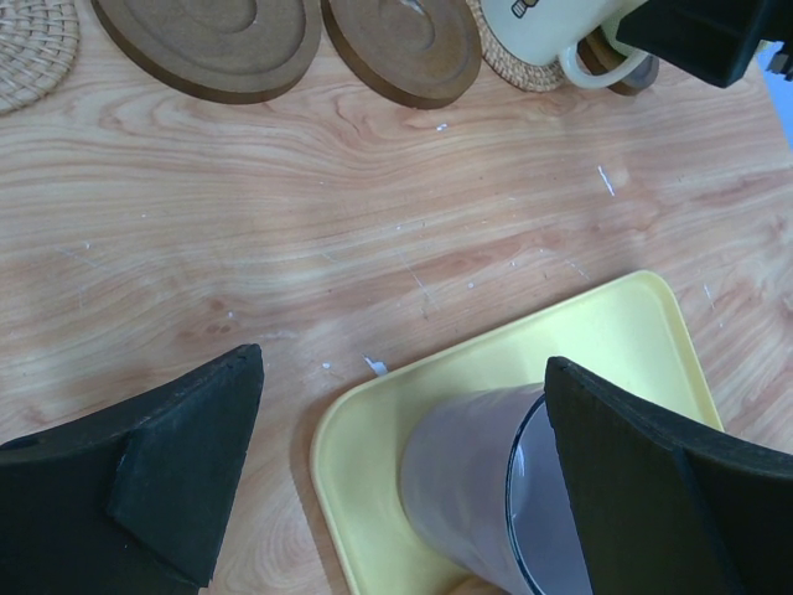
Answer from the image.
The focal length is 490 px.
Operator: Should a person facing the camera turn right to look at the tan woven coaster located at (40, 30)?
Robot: yes
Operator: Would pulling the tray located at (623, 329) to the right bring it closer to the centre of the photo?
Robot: no
